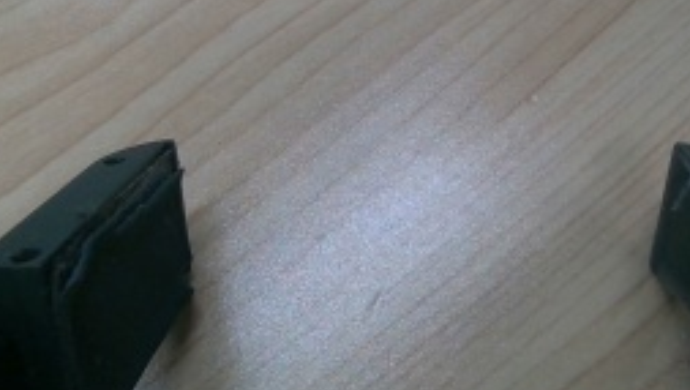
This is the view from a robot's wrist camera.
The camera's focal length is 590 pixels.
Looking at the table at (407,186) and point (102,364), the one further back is the table at (407,186).
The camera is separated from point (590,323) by ninety-seven millimetres.
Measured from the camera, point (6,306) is sixty-two millimetres away.
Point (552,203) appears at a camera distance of one hundred six millimetres.
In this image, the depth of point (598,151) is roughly one hundred nine millimetres.
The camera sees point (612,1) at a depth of one hundred twenty-four millimetres.
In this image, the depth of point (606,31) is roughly one hundred twenty millimetres.
